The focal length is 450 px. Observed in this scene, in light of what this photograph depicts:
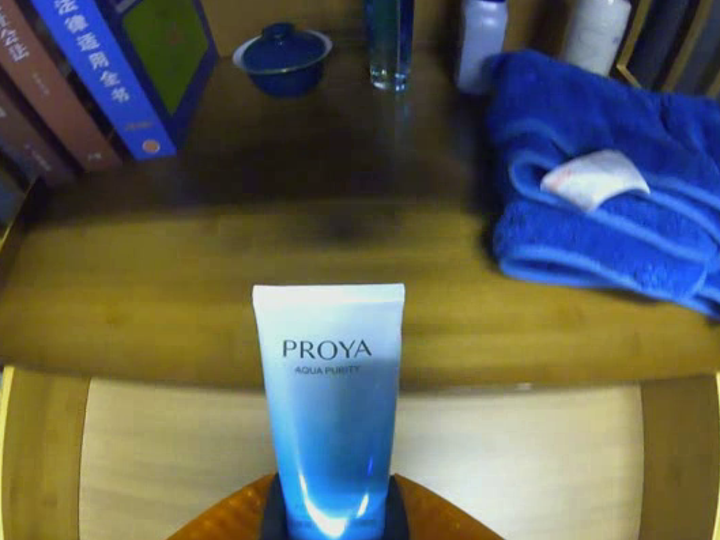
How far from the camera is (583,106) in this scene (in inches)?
8.89

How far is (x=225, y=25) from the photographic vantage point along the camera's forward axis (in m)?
0.37

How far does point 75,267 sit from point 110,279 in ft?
0.13

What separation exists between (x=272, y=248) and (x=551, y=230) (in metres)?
0.17

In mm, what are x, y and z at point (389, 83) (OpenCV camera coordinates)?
(27, -182, 348)

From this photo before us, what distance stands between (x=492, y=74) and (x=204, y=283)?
0.27 metres

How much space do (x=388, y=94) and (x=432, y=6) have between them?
0.13 m

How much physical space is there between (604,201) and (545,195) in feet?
0.11

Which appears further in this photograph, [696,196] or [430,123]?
[430,123]

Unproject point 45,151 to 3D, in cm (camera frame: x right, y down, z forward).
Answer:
(-25.1, -11.8, 28.5)

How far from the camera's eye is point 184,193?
307mm

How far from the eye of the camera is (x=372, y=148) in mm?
319

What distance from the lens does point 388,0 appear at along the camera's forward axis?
10.27 inches

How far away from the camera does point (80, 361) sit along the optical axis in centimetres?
23.9

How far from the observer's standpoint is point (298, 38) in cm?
31.6

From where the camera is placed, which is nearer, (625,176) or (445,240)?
(625,176)

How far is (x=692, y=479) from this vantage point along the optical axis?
216 millimetres

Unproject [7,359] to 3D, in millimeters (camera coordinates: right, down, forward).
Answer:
(-250, 66, 238)

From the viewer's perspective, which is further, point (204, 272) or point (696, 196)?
point (204, 272)

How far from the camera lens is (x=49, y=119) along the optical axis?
0.26m

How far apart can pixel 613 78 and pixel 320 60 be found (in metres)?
0.26
